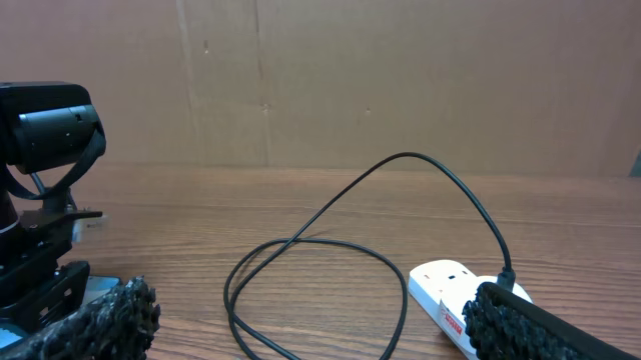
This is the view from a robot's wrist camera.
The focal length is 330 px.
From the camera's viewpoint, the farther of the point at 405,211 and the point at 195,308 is the point at 405,211.
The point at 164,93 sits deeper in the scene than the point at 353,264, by 23.6 centimeters.
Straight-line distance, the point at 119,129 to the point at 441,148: 63.9 centimeters.
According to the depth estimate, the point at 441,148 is 59.7 centimeters from the camera.
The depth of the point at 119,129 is 66.3 centimeters.
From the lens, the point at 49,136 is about 24.6 centimeters away.
